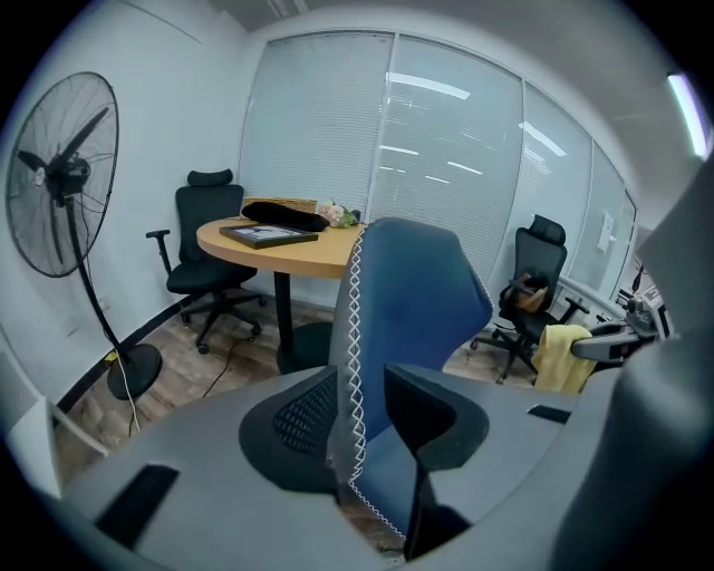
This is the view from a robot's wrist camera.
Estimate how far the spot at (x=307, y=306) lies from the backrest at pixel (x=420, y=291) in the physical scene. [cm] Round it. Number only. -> 127
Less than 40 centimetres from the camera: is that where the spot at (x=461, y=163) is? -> no
